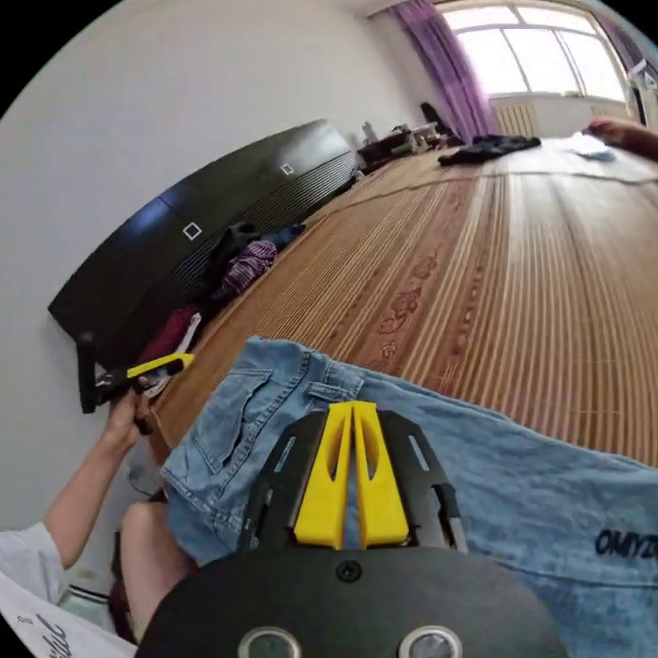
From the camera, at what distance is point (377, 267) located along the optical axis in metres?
0.469

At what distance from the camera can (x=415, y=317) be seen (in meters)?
0.315

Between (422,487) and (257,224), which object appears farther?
(257,224)

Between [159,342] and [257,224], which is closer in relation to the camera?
[159,342]

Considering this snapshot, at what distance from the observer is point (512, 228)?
350 millimetres

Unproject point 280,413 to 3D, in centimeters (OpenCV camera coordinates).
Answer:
(-5.4, 8.9, 25.3)

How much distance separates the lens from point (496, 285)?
0.281 metres

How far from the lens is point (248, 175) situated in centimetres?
123.2

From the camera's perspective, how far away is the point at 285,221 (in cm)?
137.1

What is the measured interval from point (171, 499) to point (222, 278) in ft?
2.560

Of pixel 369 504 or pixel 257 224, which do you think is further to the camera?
pixel 257 224

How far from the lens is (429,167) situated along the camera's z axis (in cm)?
93.7

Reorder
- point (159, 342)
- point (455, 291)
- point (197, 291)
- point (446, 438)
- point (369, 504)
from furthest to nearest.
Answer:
point (197, 291)
point (159, 342)
point (455, 291)
point (446, 438)
point (369, 504)

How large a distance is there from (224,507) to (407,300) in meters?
0.351

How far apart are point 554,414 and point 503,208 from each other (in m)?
0.450

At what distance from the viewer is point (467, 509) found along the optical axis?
4.80 inches

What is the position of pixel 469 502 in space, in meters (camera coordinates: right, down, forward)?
(0.098, 0.117, 0.125)

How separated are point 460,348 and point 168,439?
566mm

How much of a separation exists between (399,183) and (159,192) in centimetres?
108.6

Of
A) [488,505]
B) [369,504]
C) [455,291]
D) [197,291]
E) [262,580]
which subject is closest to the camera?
[262,580]

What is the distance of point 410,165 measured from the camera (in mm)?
1156

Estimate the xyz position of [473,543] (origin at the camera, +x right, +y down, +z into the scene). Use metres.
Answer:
(0.098, 0.141, 0.106)

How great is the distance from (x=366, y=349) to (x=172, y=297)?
3.455 feet
